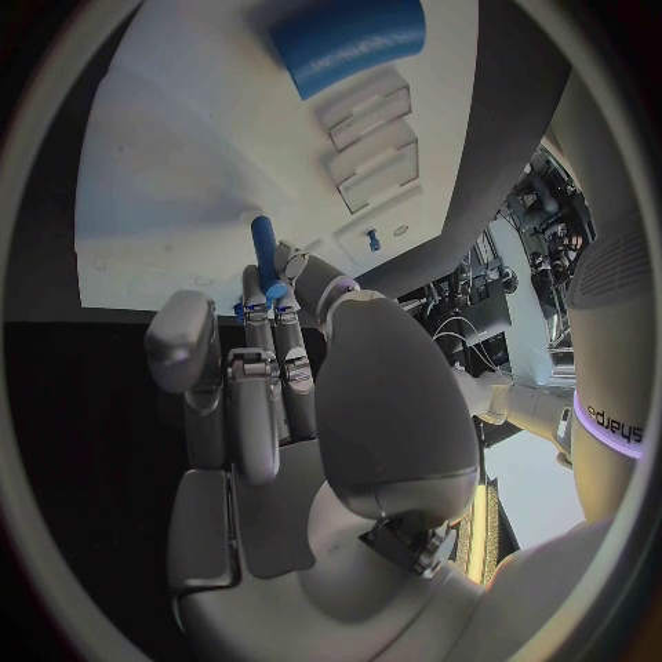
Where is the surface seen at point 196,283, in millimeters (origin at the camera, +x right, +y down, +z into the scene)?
(-153, -44, 186)

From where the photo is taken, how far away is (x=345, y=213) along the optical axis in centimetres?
18.0

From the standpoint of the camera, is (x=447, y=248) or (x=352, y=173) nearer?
(x=352, y=173)

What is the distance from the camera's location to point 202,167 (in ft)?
0.28

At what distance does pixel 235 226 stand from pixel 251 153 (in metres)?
0.06

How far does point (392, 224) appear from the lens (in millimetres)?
213

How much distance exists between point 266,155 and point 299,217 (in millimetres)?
68

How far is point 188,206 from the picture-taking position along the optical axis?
0.10 metres

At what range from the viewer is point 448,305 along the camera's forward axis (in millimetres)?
788

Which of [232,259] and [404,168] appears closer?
[404,168]

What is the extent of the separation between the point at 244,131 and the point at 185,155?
38mm

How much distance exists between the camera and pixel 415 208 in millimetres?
196

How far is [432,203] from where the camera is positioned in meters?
0.20

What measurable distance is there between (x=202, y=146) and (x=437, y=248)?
1.477 ft

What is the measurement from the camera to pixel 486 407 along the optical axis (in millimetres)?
352

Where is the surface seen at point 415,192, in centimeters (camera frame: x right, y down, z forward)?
(9.9, -12.2, 16.9)

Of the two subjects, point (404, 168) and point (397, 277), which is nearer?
point (404, 168)
